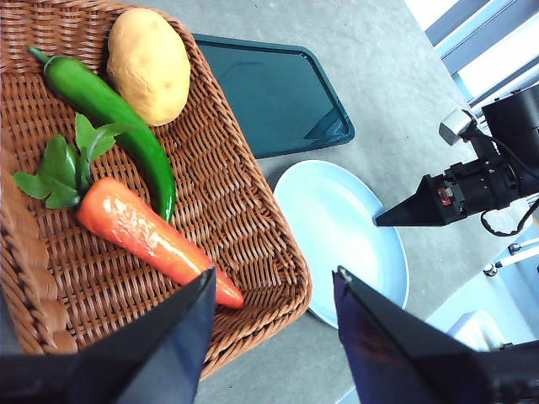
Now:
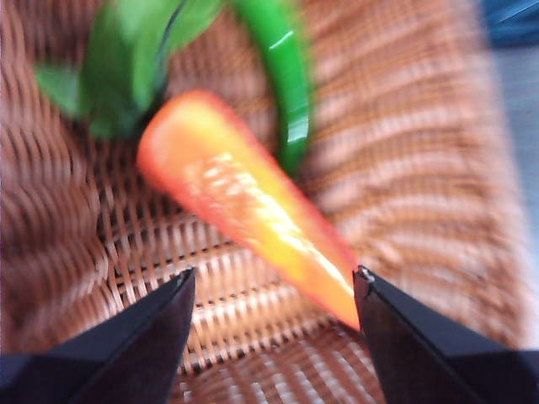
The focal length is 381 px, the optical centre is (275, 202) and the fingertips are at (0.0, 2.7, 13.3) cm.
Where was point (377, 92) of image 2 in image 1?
[209, 176]
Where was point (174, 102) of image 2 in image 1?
[98, 182]
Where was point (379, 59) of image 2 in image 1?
[208, 158]
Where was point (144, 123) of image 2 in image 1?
[81, 196]
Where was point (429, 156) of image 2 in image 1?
[242, 203]
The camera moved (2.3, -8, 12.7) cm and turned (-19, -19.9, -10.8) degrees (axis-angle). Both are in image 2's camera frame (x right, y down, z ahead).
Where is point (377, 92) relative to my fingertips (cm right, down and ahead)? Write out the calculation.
Same point in image 1: (209, 176)
Lens distortion: small
Without the rotation = (209, 176) rotated by (19, 19.9, 10.8) degrees = (363, 40)
Parallax in y = 40 - 92 = -52 px
Pixels from centre = 40 - 202 = -162 px
Depth = (focal length * move down - pixels from centre * move ahead) / parallax = (381 * (-8) - (-162) * 12.7) / (-52) = (-3048 - (-2057.4)) / (-52) = -990.6 / (-52) = 19.1 cm
Right of the camera = (x - centre x) * depth / focal length = (377 - 275) * 19.1 / 381 = 5.1 cm
Down from the camera = (y - centre y) * depth / focal length = (92 - 202) * 19.1 / 381 = -5.5 cm
From the fingertips = (right, down, depth) - fingertips = (5.1, -5.5, 19.1) - (0.0, 2.7, 13.3) = (5.1, -8.2, 5.8) cm
Between the fingers? no
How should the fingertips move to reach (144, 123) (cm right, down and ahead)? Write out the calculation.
Same point in image 1: (81, 196)
Lens distortion: small
Without the rotation = (81, 196) rotated by (19, 19.9, 10.8) degrees = (236, 47)
Parallax in x = 236 - 144 = 92 px
Pixels from centre = 236 - 275 = -39 px
Depth = (focal length * move right - pixels from centre * move ahead) / parallax = (381 * 2.3 - (-39) * 12.7) / 92 = (876.3 - (-495.3)) / 92 = 1371.6 / 92 = 14.9 cm
Right of the camera = (x - centre x) * depth / focal length = (144 - 275) * 14.9 / 381 = -5.1 cm
Down from the camera = (y - centre y) * depth / focal length = (123 - 202) * 14.9 / 381 = -3.1 cm
From the fingertips = (right, down, depth) - fingertips = (-5.1, -3.1, 14.9) - (0.0, 2.7, 13.3) = (-5.1, -5.8, 1.6) cm
Between the fingers? no
